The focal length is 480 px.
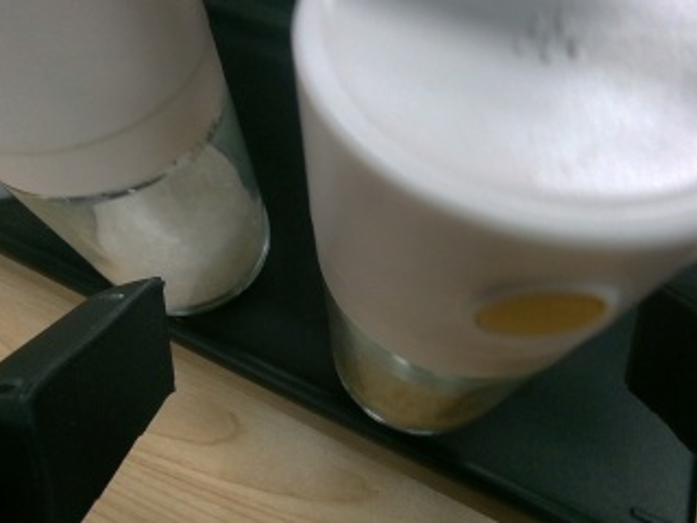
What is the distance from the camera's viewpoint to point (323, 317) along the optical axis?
177 millimetres

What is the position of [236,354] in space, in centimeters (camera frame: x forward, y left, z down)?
(16.5, 3.9, 3.2)

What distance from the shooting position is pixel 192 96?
10.2 centimetres

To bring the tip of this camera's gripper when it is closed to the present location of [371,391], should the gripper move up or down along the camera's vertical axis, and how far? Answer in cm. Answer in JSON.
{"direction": "down", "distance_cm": 2.9}

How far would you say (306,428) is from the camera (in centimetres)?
16.9

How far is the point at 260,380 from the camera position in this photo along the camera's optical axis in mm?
163

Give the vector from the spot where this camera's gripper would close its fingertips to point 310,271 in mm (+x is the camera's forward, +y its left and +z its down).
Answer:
(73, 26, -3)

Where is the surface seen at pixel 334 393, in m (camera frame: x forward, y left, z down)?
(0.162, 0.005, 0.045)

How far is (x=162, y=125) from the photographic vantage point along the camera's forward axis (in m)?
0.10

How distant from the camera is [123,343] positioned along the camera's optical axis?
71mm

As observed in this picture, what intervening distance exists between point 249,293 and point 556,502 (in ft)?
0.41

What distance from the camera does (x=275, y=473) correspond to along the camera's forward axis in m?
0.16

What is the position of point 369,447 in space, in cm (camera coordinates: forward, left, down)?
(16.6, -0.7, 6.5)

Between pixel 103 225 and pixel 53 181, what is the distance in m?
0.02

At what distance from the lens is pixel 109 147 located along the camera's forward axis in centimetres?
9.4

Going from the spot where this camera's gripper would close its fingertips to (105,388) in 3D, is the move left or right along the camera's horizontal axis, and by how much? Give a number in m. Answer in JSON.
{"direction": "left", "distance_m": 0.046}

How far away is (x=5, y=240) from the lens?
18.9 centimetres

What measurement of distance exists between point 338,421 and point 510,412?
58 millimetres

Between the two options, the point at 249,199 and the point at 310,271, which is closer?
the point at 249,199

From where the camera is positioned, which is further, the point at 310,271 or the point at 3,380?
the point at 310,271

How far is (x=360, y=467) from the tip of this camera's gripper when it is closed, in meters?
0.08

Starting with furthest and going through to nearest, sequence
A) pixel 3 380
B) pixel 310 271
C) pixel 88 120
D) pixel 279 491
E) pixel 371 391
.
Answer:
pixel 310 271, pixel 279 491, pixel 371 391, pixel 88 120, pixel 3 380

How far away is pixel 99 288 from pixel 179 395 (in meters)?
0.05

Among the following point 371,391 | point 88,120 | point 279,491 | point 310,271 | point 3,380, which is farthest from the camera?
point 310,271

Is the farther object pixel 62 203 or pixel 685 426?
pixel 62 203

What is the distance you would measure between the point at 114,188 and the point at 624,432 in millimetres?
168
